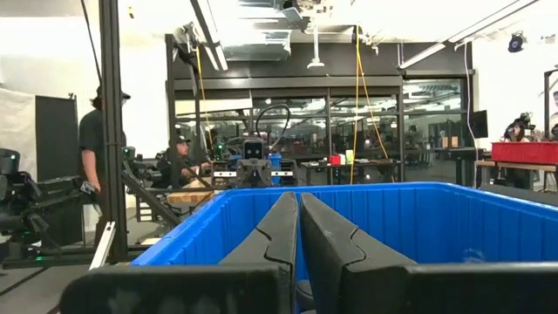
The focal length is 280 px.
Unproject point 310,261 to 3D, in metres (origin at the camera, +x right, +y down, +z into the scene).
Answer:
(0.010, 0.033, 0.090)

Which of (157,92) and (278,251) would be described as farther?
(157,92)

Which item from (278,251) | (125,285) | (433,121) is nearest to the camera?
(125,285)

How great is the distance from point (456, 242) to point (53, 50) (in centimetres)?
454.8

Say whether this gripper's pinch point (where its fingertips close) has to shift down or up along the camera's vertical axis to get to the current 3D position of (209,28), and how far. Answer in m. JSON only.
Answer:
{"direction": "up", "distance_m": 1.384}

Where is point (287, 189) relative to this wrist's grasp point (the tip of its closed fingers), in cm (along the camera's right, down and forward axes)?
(0.8, 5.0, 45.9)

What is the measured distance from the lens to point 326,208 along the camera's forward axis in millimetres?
91

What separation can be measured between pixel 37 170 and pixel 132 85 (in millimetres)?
1704

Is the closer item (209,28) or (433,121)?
(209,28)

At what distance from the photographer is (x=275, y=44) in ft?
15.363

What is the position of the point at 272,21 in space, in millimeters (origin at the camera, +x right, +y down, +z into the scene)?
(-71, -1808, 3838)

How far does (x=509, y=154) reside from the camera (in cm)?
312.7

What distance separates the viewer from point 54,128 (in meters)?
3.168

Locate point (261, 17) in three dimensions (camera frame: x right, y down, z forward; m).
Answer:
(-0.217, -1.799, 3.721)

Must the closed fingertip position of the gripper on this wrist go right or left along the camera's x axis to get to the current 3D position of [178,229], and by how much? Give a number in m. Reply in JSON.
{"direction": "left", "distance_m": 0.119}

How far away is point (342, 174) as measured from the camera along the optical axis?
480.7 centimetres

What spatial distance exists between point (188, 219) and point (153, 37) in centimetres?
488.3

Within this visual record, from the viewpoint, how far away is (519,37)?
177.55 inches

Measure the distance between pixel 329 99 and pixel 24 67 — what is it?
4.425 meters

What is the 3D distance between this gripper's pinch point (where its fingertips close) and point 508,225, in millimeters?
407

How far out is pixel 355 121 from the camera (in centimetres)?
526.2

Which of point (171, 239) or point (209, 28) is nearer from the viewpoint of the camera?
point (171, 239)

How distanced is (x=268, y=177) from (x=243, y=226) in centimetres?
11.1

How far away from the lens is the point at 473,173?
4071 mm

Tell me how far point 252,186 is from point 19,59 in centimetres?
433.3

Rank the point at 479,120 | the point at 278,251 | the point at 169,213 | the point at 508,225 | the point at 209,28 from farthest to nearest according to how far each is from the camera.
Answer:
the point at 479,120 > the point at 209,28 > the point at 169,213 > the point at 508,225 > the point at 278,251

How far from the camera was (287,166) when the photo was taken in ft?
2.149
